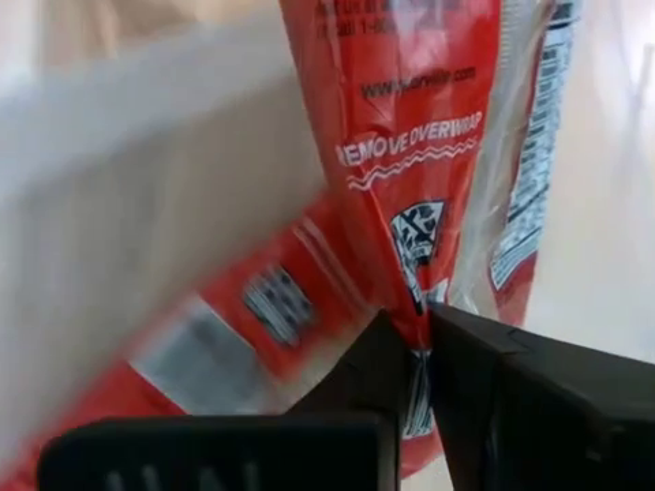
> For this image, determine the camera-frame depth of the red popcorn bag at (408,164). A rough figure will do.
10 cm
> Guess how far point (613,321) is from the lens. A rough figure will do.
22 cm
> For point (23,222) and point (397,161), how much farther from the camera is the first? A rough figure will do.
2 cm
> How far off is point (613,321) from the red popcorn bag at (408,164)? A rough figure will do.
19 cm
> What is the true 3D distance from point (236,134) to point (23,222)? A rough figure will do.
6 cm
